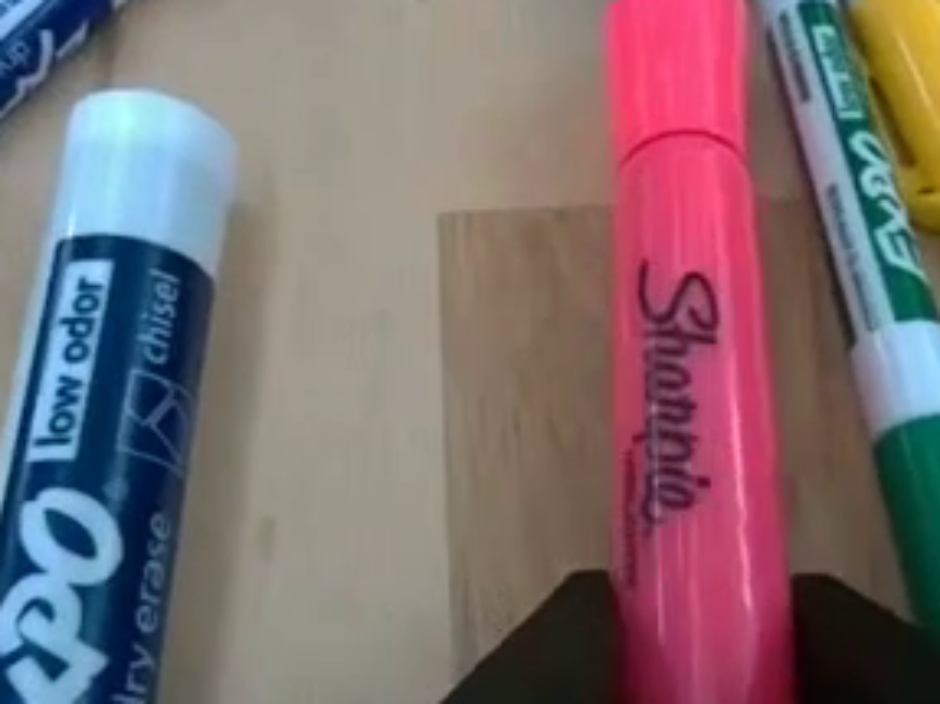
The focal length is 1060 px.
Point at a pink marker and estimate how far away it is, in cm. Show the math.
Location: (689, 437)
Edge pixels: (618, 436), (775, 434)
Span in pixels = sqrt((775 - 618)**2 + (436 - 434)**2) = 157 px
Real span ~ 1.6 cm
Depth = focal length * real span / span in pixels = 1060 * 1.6 / 157 = 10.8 cm
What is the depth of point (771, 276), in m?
0.130
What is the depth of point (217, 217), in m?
0.117
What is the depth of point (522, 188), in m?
0.133
